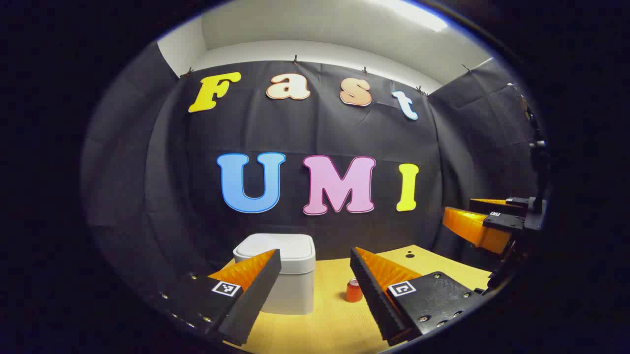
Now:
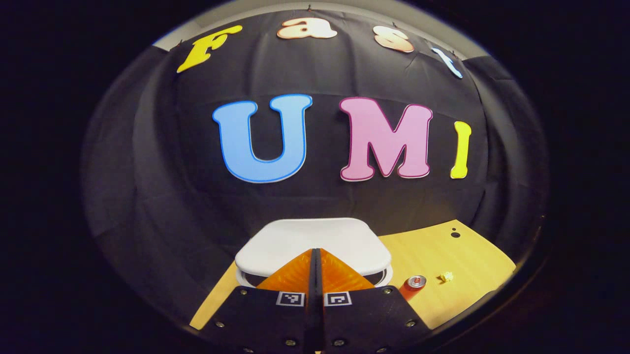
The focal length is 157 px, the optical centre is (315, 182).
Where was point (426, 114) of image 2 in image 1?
[369, 164]
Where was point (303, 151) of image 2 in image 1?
[278, 193]
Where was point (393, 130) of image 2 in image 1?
[342, 178]
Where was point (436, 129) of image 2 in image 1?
[380, 174]
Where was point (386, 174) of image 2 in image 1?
[337, 210]
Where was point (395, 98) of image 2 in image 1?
[345, 153]
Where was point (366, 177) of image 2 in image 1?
[322, 212]
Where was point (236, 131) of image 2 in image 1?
[233, 175]
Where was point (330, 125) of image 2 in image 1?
[297, 175]
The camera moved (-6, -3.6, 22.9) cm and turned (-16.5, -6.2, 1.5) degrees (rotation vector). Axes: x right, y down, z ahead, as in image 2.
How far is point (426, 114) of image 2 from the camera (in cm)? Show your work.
Match in image 1: (369, 164)
Lens distortion: too large to triangulate
Depth ≈ 42.3 cm
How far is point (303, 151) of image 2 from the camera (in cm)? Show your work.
Match in image 1: (278, 193)
Lens distortion: small
Corrected for the turn = (278, 193) rotated by (16.5, 6.2, -1.5) degrees = (295, 148)
Parallax in x = 295 - 303 = -8 px, too small to triangulate
Depth ≈ 48.0 cm
